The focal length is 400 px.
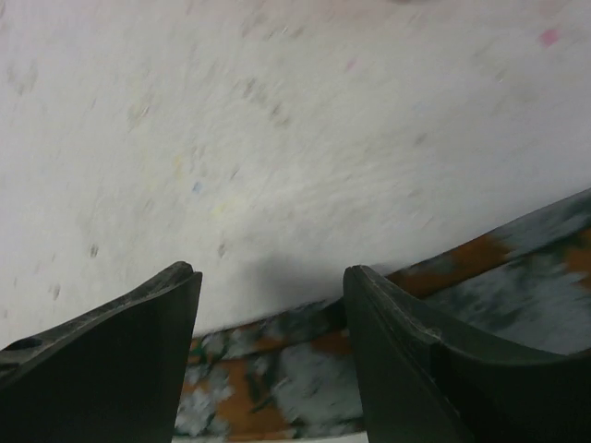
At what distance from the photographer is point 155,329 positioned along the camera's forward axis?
9.7 cm

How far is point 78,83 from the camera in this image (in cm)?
20.9

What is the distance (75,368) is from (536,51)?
0.166 m

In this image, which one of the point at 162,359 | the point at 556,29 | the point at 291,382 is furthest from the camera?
the point at 291,382

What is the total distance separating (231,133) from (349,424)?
133mm

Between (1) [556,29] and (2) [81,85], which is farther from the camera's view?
(2) [81,85]

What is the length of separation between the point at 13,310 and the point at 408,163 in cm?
23.6

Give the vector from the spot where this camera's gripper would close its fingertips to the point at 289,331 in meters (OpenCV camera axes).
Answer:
(0.007, 0.029, 0.021)

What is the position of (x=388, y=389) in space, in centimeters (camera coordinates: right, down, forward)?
(2.1, 3.9, 9.3)

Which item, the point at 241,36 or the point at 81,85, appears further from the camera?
the point at 81,85

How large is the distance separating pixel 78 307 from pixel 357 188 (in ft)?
0.534

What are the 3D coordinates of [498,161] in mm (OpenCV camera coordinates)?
(73, -22, 147)

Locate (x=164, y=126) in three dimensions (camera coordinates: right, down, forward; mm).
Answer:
(-64, -46, 192)

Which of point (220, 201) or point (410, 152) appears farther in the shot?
point (220, 201)

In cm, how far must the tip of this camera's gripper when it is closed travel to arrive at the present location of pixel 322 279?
2.9

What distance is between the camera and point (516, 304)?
0.470ft

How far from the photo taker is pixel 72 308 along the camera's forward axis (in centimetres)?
21.4

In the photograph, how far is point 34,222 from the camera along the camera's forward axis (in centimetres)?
22.1

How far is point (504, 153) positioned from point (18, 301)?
26.1 centimetres

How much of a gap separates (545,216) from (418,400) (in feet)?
0.328

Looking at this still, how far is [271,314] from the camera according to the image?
0.578 ft

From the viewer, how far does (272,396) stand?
0.558 feet

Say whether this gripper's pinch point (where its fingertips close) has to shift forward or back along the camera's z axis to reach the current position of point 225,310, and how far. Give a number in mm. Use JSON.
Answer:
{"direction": "forward", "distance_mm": 34}

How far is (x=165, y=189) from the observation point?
19.3 centimetres

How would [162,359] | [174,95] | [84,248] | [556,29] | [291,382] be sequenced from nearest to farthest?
[162,359], [556,29], [291,382], [174,95], [84,248]

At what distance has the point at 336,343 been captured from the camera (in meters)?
0.162

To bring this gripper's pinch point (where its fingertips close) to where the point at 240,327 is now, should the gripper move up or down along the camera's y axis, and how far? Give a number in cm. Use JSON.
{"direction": "down", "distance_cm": 3.0}
